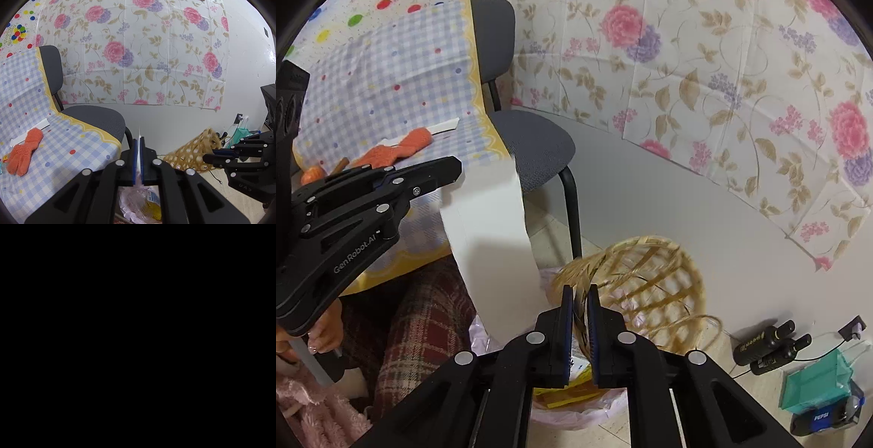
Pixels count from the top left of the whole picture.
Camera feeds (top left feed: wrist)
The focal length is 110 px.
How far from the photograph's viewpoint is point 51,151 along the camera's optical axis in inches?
7.37

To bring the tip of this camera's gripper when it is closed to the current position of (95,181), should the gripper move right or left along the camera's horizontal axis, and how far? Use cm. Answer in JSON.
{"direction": "left", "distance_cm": 3.1}

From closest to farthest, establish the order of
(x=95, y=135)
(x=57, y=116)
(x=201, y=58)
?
(x=95, y=135)
(x=57, y=116)
(x=201, y=58)

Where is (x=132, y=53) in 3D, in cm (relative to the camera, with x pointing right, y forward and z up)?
(-2.4, 43.3, 29.6)

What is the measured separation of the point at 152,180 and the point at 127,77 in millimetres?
494

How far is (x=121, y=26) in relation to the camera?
14.35 inches

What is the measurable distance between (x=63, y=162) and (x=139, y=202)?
0.28 meters

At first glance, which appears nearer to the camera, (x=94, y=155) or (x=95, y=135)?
(x=94, y=155)

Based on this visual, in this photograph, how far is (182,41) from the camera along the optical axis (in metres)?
0.38

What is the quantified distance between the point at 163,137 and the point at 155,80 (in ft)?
1.21

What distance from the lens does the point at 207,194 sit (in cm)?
4.2

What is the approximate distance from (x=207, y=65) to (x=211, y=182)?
2.475ft

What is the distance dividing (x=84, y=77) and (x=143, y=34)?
1.214 ft

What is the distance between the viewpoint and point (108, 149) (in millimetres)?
222

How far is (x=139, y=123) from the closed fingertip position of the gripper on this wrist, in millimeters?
491

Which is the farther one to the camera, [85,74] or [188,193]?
[85,74]

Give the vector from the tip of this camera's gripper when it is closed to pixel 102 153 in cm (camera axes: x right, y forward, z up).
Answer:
(-7.5, 7.8, -4.5)

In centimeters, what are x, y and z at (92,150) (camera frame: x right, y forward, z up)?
(-9.8, 20.6, -7.4)

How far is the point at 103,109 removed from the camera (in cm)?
36.4

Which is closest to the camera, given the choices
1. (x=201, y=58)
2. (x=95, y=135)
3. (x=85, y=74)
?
(x=95, y=135)

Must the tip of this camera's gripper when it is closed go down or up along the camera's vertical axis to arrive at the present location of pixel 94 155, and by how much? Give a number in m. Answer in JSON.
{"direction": "down", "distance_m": 0.048}

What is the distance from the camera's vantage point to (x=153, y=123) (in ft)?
2.02

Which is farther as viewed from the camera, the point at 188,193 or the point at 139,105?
the point at 139,105

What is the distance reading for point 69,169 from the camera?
0.15 m

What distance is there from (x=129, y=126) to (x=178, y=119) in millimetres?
296

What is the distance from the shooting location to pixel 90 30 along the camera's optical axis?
368 millimetres

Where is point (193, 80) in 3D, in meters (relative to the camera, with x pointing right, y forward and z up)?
(0.291, 0.476, 0.185)
